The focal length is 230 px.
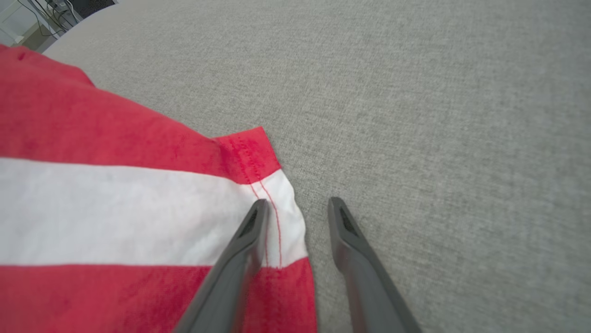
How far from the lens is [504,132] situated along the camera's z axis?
87mm

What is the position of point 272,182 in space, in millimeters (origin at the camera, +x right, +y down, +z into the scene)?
(-10, 8, 99)

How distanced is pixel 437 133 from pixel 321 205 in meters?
0.057

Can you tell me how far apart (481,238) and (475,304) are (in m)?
0.020

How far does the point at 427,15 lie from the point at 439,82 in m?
0.065

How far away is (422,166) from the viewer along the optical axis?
0.088 meters

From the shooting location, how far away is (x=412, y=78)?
0.113m

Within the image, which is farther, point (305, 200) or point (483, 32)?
point (483, 32)

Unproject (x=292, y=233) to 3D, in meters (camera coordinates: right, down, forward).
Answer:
(-0.001, 0.026, 0.086)

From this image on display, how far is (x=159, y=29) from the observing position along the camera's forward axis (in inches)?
9.02

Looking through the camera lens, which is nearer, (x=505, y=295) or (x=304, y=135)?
(x=505, y=295)

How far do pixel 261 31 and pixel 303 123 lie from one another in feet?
0.346

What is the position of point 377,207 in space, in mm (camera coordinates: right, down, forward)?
(31, 16, 83)

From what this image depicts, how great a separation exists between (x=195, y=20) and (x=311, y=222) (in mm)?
233

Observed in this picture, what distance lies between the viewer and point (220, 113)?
0.131 meters

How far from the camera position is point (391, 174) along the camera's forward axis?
0.291ft

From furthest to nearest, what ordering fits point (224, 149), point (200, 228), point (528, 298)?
point (224, 149), point (200, 228), point (528, 298)

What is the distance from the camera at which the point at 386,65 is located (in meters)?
0.122

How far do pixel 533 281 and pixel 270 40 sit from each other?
182 millimetres

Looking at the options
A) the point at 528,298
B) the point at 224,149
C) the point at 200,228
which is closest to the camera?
the point at 528,298

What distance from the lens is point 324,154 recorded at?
10.1 cm

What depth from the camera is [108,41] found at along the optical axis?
0.253 m

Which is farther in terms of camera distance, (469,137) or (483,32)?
(483,32)
